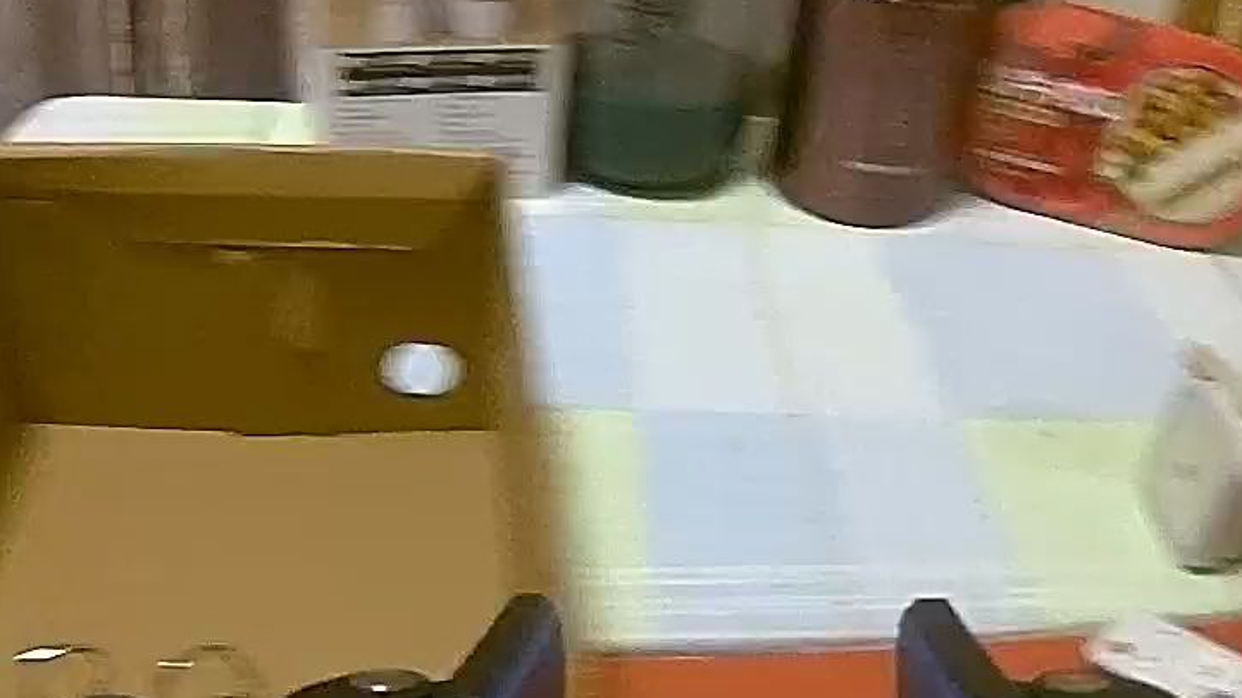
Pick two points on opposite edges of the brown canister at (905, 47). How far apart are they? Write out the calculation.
True span: about 10.1 cm
Opposite edges: (802, 32), (977, 59)
Span in the image = sqrt((977 - 802)^2 + (59 - 32)^2) = 177 px
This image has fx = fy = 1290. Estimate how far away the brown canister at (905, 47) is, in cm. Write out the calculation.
Depth = focal length * true span / span in the image = 1290 * 10.1 / 177 = 73.6 cm
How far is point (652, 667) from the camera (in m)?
0.434
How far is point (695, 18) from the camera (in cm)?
68.6
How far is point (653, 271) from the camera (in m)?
0.661
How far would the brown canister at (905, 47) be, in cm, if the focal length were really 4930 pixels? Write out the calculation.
Depth = focal length * true span / span in the image = 4930 * 10.1 / 177 = 281.3 cm
